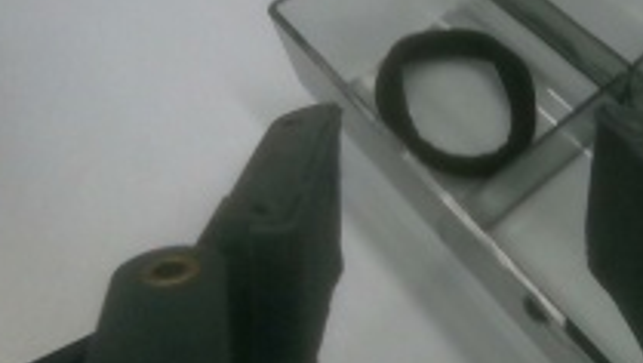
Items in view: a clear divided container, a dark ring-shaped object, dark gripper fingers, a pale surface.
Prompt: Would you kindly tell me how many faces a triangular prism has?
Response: Five faces

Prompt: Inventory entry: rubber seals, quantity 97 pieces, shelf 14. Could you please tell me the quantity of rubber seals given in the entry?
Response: 97 pieces

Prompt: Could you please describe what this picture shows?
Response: Dark gripper fingers are positioned around the edge of a clear, divided container on a pale surface, with a dark ring-shaped object inside one compartment.

Prompt: Order the box wall at [435, 189] and pixel [16, 198] by distance to the camera: which is closest?
Response: The box wall at [435, 189].

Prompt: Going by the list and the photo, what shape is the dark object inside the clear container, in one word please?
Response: Ring

Prompt: What's the distance to pixel [364, 339] from the camera position (cm)?
Response: 16.6 centimeters.

Prompt: How much distance lies between the box wall at [435, 189] and pixel [364, 339], point to point (cm)?
Response: 5.1 centimeters.

Prompt: How far from the camera would you say pixel [413, 207] is (cm)?
Response: 16.5 centimeters.

